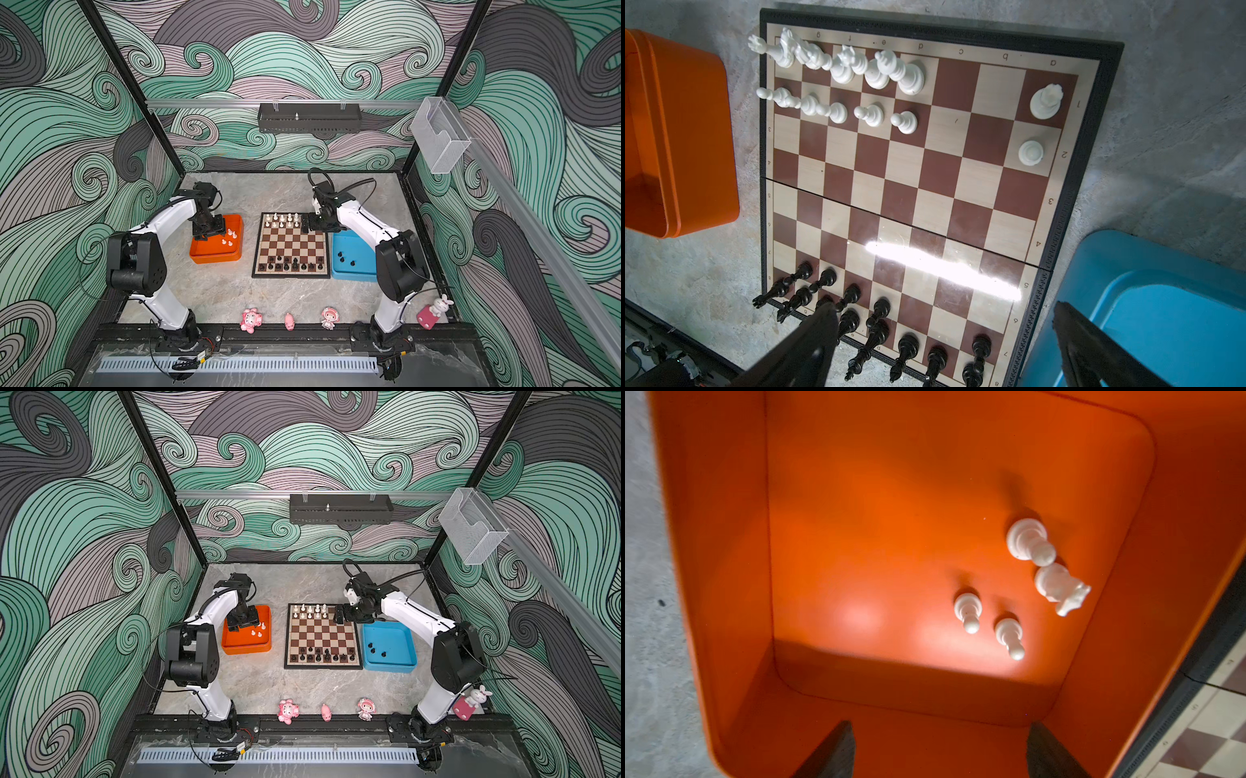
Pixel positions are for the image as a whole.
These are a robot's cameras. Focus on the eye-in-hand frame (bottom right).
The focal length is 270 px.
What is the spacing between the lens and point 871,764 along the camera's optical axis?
146 millimetres

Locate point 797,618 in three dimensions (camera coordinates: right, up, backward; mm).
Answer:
(-80, -18, -161)

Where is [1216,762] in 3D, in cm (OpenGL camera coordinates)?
(19.0, -11.2, -18.3)

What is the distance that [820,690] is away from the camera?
0.181 metres

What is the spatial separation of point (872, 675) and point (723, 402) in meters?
0.144

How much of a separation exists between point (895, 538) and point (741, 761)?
0.126 metres

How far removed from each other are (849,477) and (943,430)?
0.050 metres

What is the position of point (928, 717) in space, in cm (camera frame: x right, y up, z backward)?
(-0.5, -8.3, -18.6)

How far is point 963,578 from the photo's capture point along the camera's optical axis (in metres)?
0.151

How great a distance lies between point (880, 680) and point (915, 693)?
0.079 ft

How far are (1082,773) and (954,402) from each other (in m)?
0.134

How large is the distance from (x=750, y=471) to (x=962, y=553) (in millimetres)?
103

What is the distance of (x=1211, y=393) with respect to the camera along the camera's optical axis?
75 millimetres

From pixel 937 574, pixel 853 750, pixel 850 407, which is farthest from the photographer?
pixel 937 574

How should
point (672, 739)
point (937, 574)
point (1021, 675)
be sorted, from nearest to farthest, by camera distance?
point (937, 574)
point (1021, 675)
point (672, 739)

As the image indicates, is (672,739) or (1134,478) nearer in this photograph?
(1134,478)

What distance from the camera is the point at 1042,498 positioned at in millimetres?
134

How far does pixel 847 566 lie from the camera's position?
0.149 metres

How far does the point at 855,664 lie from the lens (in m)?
0.173

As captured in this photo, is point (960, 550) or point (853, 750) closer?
point (853, 750)

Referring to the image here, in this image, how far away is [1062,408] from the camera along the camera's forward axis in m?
0.119

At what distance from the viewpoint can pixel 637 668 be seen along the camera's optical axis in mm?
181

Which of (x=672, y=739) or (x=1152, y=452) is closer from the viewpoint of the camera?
(x=1152, y=452)
